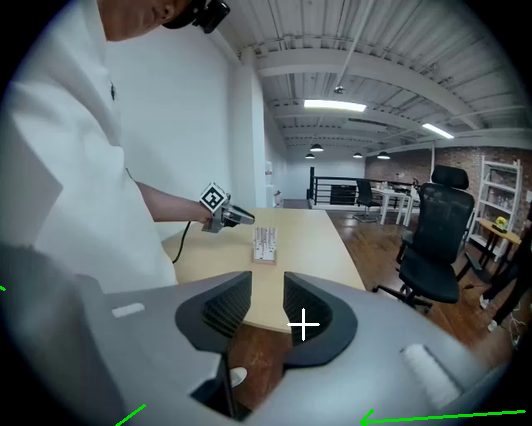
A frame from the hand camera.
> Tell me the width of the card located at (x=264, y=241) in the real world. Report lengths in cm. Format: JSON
{"value_cm": 8.8}
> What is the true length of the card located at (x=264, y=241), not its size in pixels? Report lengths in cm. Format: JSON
{"value_cm": 14.1}
